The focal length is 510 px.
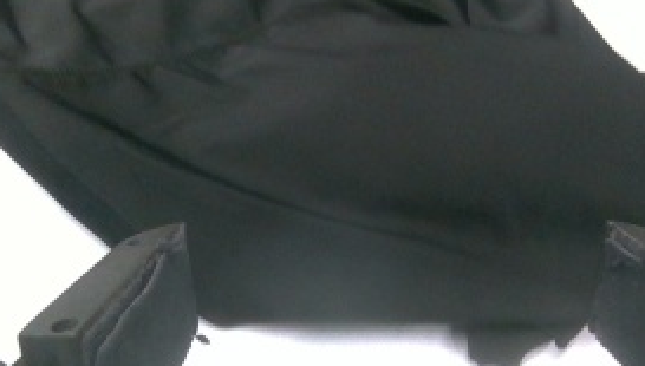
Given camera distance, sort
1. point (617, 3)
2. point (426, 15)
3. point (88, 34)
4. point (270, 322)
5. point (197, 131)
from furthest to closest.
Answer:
1. point (617, 3)
2. point (426, 15)
3. point (88, 34)
4. point (197, 131)
5. point (270, 322)

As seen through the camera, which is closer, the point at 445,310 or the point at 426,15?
the point at 445,310

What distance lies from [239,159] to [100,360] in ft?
0.369

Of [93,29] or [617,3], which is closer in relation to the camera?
[93,29]

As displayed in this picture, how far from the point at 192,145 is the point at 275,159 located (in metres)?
0.028

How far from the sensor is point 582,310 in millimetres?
163

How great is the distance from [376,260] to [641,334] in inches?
3.53

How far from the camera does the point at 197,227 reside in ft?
0.539

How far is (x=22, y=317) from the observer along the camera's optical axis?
0.473ft

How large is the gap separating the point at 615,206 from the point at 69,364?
0.580ft

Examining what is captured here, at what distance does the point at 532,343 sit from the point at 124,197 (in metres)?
0.139

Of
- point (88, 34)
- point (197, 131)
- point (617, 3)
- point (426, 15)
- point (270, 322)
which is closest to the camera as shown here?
point (270, 322)

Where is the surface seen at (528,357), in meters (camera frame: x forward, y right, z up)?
(0.155, 0.065, -0.055)

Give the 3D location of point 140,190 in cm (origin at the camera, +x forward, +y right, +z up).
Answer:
(16.8, -5.9, -0.3)

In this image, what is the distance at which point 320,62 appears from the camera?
0.710ft

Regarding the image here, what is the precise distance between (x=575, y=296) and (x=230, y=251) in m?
0.114

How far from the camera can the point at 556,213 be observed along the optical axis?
6.86 inches

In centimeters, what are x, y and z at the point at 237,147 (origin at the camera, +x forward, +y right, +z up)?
(17.7, -2.9, 1.2)

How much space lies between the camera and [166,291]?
0.290ft

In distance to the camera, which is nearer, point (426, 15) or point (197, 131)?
point (197, 131)

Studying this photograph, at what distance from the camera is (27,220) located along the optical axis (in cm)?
16.5

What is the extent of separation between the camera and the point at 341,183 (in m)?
0.174

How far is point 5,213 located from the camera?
0.165 meters
